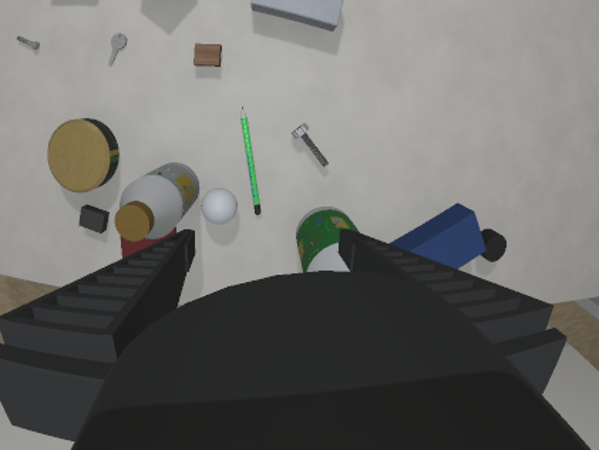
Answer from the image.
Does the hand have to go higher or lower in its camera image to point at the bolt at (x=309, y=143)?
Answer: up
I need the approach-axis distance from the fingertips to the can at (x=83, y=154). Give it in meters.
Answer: 0.221
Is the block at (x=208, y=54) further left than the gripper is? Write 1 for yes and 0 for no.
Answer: 1
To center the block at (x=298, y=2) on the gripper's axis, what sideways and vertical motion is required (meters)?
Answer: right 0.043, up 0.176
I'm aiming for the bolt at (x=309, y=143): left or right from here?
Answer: right
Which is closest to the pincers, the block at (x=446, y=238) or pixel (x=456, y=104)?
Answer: block at (x=446, y=238)
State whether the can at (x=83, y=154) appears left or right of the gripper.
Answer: left
